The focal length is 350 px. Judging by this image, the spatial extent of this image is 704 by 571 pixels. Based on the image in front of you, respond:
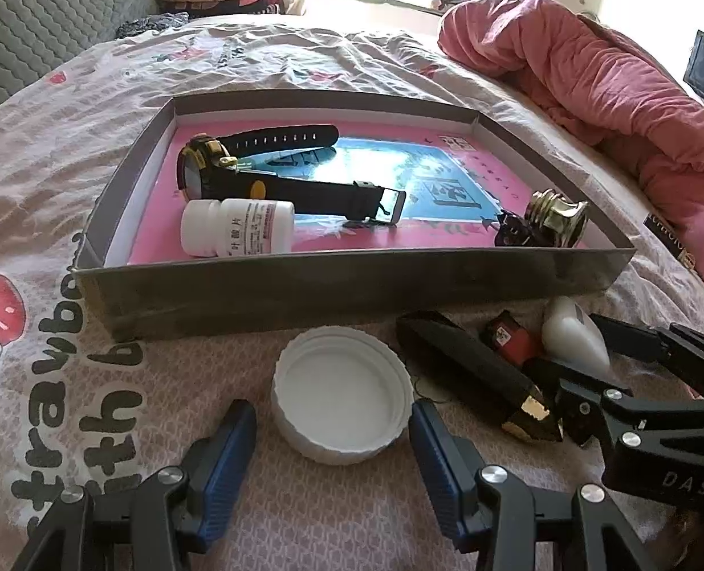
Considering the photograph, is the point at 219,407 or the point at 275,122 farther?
the point at 275,122

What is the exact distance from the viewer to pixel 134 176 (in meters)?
0.165

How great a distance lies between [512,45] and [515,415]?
91.5 centimetres

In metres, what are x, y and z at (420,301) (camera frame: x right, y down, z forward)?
(0.029, 0.007, 0.148)

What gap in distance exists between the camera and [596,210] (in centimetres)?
21.0

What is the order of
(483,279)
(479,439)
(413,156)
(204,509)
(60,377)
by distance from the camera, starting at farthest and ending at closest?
(413,156) → (483,279) → (479,439) → (60,377) → (204,509)

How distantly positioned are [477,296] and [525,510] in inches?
4.33

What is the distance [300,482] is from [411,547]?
4.2 centimetres

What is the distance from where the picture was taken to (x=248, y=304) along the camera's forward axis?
0.123m

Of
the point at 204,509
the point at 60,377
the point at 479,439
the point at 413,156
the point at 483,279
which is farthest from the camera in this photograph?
the point at 413,156

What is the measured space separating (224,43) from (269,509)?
2.389 ft

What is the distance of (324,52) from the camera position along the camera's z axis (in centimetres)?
53.2

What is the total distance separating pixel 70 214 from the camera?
0.163 m

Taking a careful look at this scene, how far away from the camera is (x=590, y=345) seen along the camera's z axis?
13.1 cm

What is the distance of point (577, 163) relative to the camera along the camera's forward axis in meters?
0.413

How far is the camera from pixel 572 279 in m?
0.174

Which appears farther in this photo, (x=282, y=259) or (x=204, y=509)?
(x=282, y=259)

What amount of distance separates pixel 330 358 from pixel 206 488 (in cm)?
6.5

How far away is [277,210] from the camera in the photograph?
0.451 ft

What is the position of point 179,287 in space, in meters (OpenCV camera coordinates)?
(-0.059, 0.000, 0.110)

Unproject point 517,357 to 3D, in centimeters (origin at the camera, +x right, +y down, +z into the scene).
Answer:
(7.8, 3.2, 15.0)

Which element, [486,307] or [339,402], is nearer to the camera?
[339,402]
